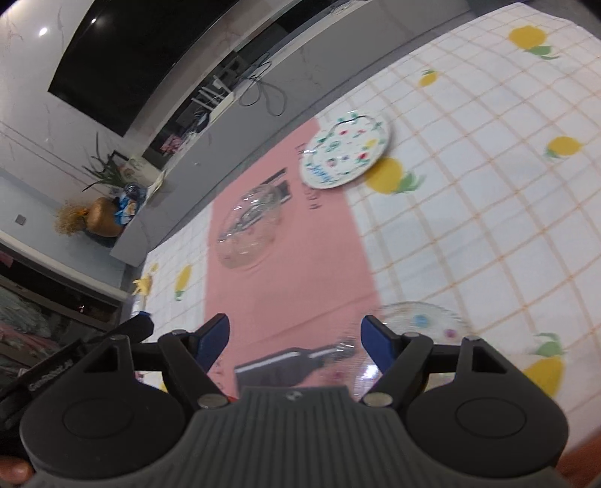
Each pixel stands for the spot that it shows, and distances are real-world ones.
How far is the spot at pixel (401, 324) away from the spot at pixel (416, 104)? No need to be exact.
29cm.
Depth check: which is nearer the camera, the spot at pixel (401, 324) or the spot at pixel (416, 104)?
The spot at pixel (401, 324).
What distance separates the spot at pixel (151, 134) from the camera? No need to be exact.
155cm.
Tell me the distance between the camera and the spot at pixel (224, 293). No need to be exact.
43cm.
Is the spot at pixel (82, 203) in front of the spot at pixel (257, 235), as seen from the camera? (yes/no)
No.
